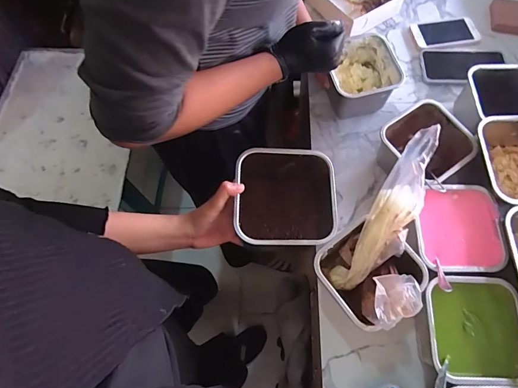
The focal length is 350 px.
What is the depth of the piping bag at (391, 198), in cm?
45.8
